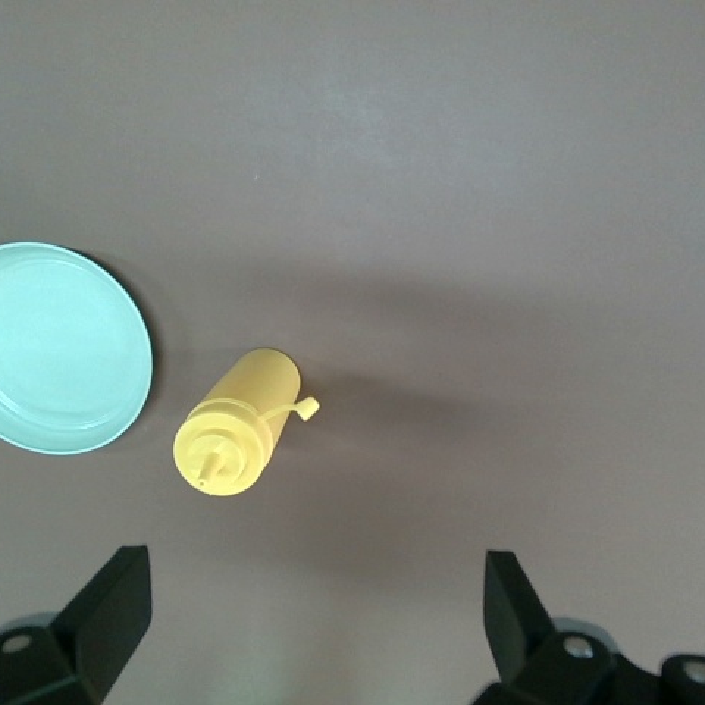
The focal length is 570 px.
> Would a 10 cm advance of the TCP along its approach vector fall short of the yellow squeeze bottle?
Yes
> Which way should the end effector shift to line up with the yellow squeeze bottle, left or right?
Left
